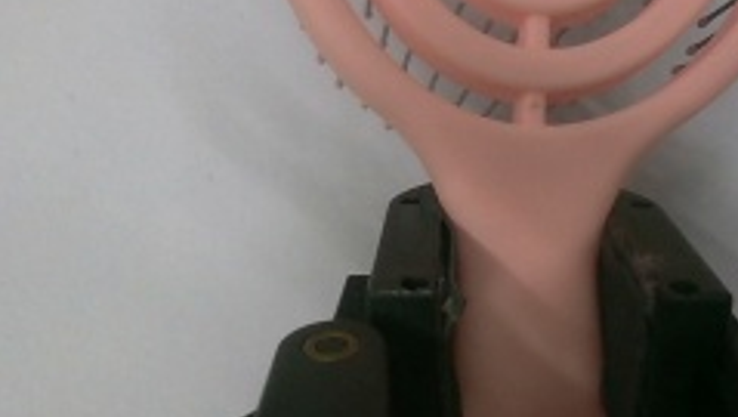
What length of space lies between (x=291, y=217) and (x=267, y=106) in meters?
0.022

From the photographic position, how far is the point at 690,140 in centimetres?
12.2

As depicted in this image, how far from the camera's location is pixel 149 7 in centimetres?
13.8

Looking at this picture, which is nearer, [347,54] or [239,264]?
[347,54]

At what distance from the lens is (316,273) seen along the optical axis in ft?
0.418

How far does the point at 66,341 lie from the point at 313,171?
55mm

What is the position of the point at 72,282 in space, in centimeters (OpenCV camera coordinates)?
(-5.5, 1.4, 13.3)

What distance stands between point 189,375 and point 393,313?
6.7 cm

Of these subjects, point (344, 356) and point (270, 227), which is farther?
point (270, 227)

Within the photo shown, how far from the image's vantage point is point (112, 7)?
0.139 meters

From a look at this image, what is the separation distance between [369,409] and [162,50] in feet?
0.321

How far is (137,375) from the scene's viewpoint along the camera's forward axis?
0.424 ft

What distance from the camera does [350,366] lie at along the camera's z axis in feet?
0.227

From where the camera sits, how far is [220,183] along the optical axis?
0.433ft

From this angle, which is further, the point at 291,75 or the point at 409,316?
the point at 291,75

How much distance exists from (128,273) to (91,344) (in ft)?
0.047

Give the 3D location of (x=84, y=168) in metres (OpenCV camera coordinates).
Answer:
(-0.054, -0.008, 0.136)

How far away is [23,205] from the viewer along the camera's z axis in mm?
136

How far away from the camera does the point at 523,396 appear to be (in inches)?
3.27

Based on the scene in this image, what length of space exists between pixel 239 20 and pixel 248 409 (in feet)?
0.244

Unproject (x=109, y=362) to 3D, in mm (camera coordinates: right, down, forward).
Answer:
(-47, 28, 130)
